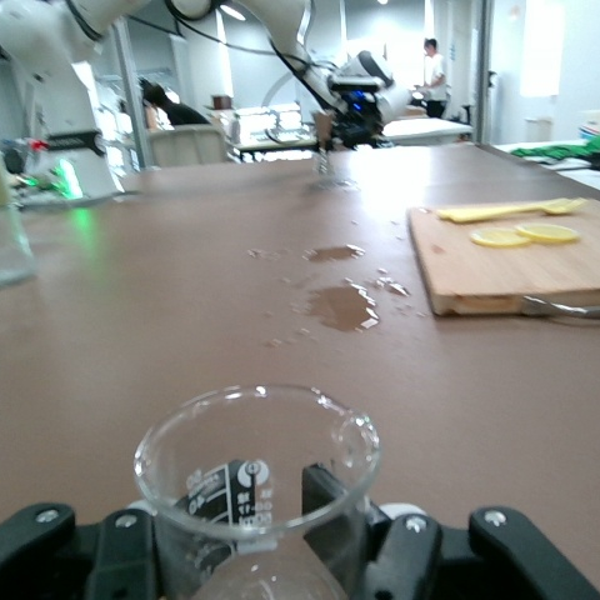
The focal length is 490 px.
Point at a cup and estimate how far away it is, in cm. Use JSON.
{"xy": [240, 469], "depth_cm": 14.6}
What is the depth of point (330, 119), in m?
0.963
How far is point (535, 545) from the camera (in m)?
0.096
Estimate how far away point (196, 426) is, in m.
0.146
